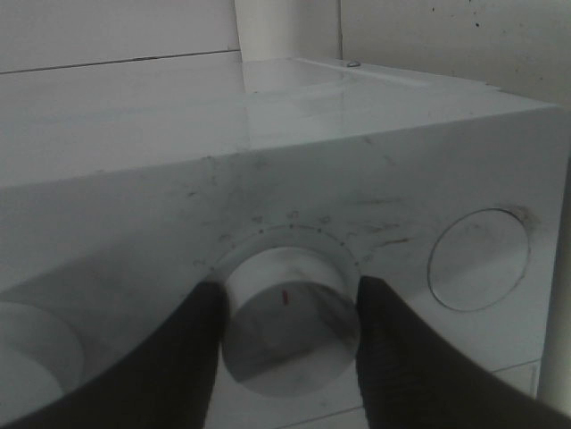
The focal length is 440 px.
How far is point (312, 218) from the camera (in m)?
0.123
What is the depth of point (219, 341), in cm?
11.3
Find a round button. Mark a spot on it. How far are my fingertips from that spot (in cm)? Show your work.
Where the fingertips would meet: at (286, 312), depth ≈ 12.0 cm
Round button: at (477, 259), depth ≈ 13.9 cm
Ahead = object depth − fingertip depth = 13.9 − 12.0 = 1.9 cm
Right of the fingertips ≈ 5.9 cm
Down from the fingertips ≈ -1.2 cm
Distance = √(ahead² + right² + down²) = √(1.9² + 5.9² + (-1.2)²) = 6.3 cm
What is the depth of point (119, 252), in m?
0.114
